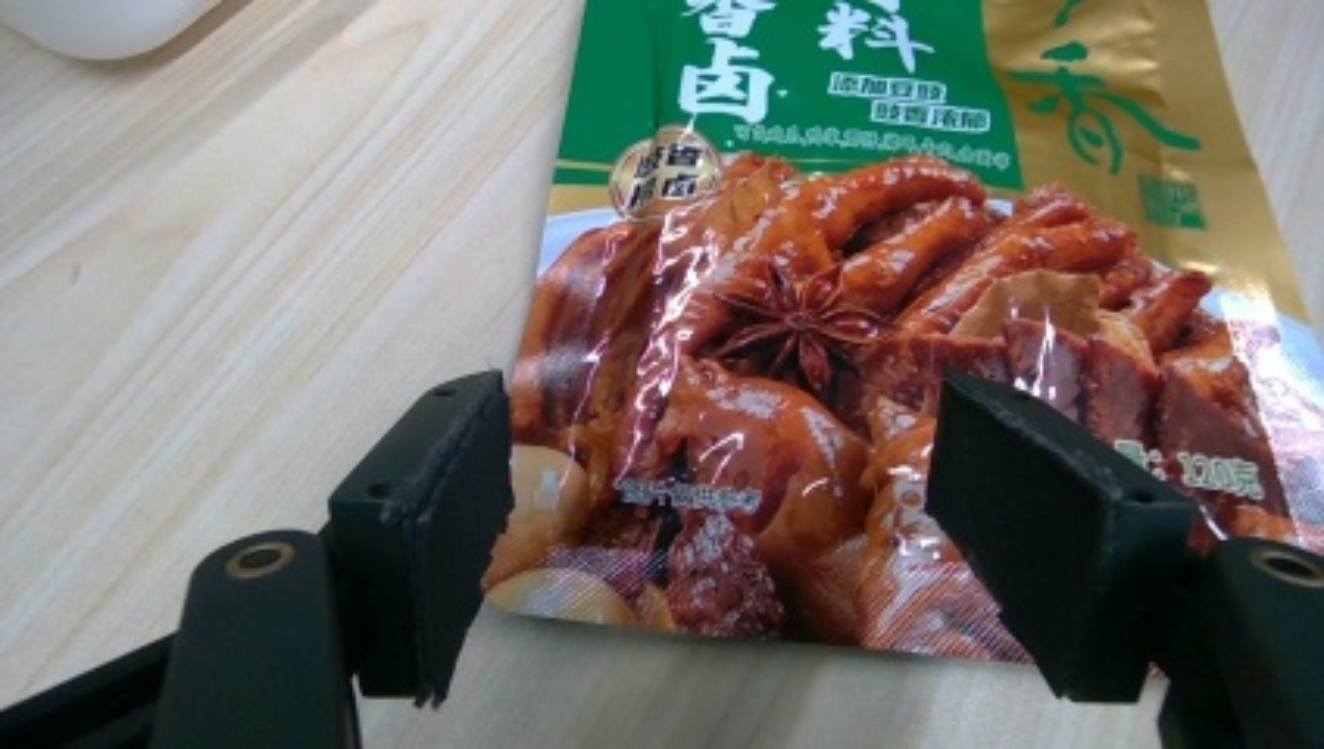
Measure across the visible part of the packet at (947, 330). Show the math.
Real size ≈ 16.3 cm
Edge pixels: (526, 330), (1309, 330)
Size in pixels = 1309 - 526 = 783 px
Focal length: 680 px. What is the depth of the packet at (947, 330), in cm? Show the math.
Depth = focal length * real size / size in pixels = 680 * 16.3 / 783 = 14.2 cm
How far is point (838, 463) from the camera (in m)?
0.12
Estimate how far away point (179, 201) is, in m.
0.16
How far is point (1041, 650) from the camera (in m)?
0.07
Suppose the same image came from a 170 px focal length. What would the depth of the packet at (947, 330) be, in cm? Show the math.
Depth = focal length * real size / size in pixels = 170 * 16.3 / 783 = 3.5 cm
